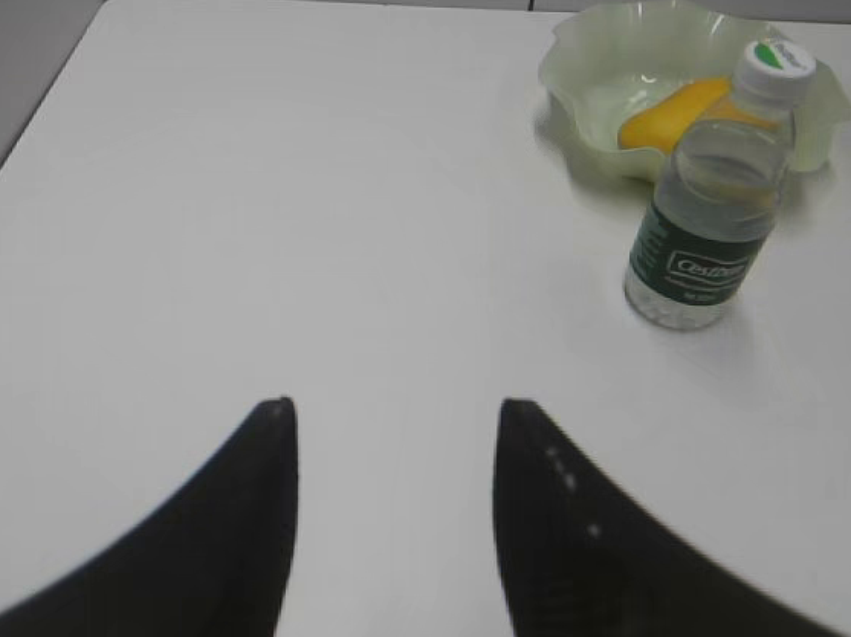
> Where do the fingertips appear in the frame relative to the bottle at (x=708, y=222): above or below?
below
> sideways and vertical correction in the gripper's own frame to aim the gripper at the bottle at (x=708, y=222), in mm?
right by 165 millimetres, then down by 51 millimetres
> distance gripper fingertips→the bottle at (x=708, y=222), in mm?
317 millimetres
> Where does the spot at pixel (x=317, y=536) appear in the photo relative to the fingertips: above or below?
below
